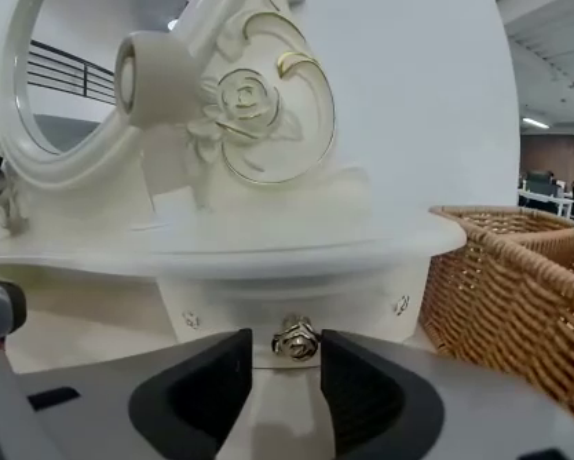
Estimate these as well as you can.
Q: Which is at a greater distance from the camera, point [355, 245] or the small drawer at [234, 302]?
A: small drawer at [234, 302]
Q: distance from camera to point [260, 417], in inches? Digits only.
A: 3.6
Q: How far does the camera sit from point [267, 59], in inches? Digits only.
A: 6.8
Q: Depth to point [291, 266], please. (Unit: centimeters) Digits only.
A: 9.3
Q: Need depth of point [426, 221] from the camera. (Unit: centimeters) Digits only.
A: 11.6
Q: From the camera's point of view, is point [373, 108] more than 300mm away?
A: nope
